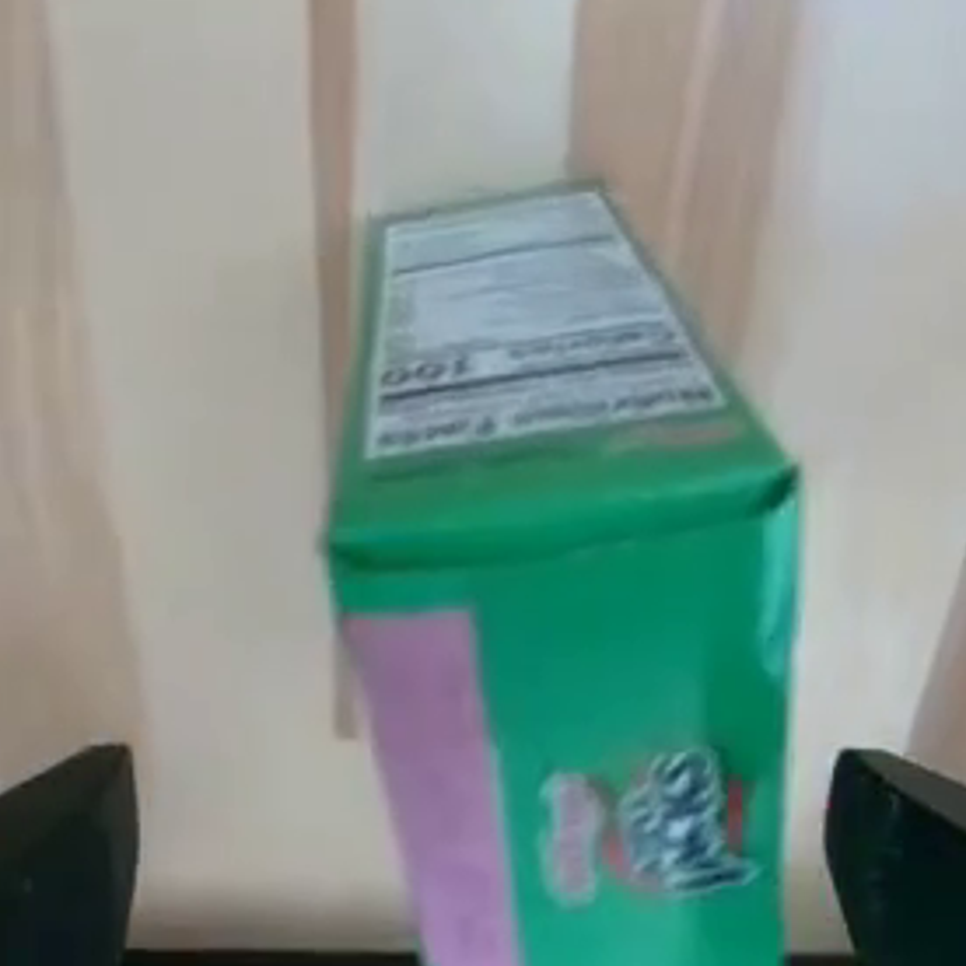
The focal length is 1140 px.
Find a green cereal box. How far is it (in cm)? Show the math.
Position in the image: (579, 635)
Edge pixels: (337, 614), (796, 614)
Size in the image = 796 − 337 = 459 px
Real size ≈ 3.9 cm
Depth = focal length × real size / size in the image = 1140 × 3.9 / 459 = 9.7 cm
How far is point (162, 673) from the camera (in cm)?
25.3
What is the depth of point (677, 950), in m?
0.115
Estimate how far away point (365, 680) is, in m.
0.099
